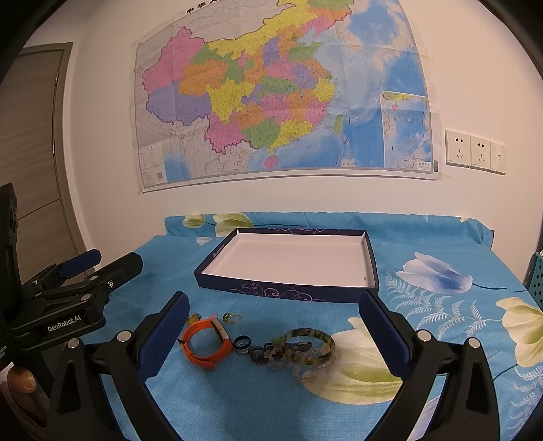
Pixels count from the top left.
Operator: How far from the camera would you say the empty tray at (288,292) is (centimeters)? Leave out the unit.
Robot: 29
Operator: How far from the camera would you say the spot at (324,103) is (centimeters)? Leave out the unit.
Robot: 40
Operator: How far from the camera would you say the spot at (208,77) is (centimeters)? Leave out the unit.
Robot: 43
